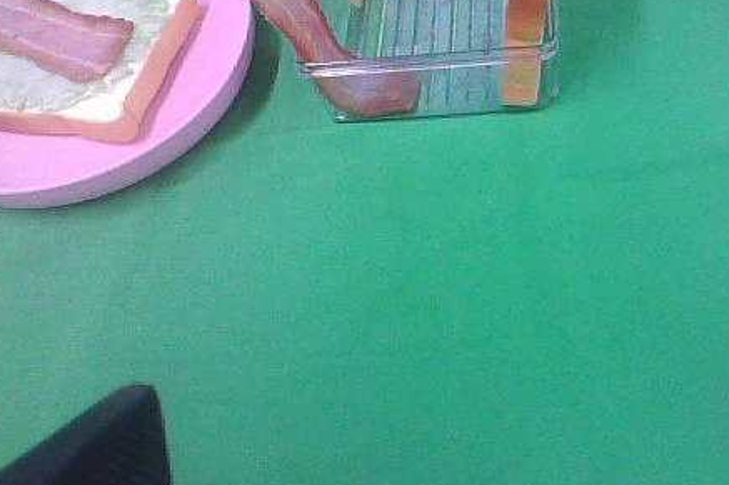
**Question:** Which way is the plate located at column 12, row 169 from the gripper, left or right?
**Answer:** left

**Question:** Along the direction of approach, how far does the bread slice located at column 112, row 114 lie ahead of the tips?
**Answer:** about 33.1 cm

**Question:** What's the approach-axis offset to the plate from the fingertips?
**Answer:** about 33.2 cm

